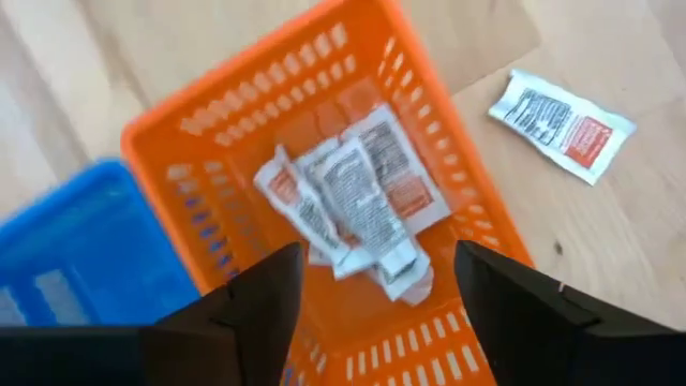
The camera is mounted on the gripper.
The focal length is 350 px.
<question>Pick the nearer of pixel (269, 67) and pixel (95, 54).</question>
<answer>Pixel (269, 67).</answer>
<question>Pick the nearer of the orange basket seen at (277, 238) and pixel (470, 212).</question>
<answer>Pixel (470, 212).</answer>
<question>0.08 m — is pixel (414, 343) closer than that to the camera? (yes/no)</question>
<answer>No.</answer>
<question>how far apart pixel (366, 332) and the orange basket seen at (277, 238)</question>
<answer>Around 0.070 m.</answer>
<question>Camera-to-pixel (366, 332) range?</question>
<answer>Around 0.186 m.</answer>
